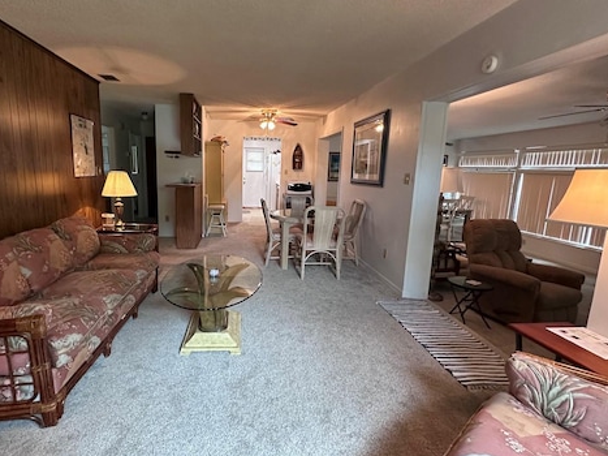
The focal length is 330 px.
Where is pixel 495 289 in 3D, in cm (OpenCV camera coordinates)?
(172, 57, 326)

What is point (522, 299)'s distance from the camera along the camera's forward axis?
10.1 ft

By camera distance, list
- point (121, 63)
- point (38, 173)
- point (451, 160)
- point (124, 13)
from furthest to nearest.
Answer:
point (451, 160) → point (121, 63) → point (38, 173) → point (124, 13)

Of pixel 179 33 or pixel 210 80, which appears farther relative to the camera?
pixel 210 80

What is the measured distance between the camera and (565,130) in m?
5.97

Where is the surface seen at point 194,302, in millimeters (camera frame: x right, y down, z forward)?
(-752, 506, 2111)

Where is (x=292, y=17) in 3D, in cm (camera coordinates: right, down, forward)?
(-11, -153, 239)

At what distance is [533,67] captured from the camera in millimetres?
2331

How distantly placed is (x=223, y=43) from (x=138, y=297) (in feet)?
7.59

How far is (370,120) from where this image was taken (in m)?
4.53

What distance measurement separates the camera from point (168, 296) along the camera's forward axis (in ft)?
7.14

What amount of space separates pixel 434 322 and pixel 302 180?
19.4 feet

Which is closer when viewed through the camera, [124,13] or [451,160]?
[124,13]

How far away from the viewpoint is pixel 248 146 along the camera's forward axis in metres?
10.2

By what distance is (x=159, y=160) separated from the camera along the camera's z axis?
559 centimetres

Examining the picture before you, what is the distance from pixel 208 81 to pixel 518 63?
3195 millimetres

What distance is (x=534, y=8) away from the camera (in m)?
2.23

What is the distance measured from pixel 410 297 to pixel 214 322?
217cm

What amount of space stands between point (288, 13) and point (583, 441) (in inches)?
106

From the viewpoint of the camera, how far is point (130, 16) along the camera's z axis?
2.25 m

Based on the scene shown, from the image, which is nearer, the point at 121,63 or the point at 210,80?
the point at 121,63

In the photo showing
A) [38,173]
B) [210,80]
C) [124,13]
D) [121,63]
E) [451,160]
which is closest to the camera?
[124,13]

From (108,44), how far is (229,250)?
3190 millimetres
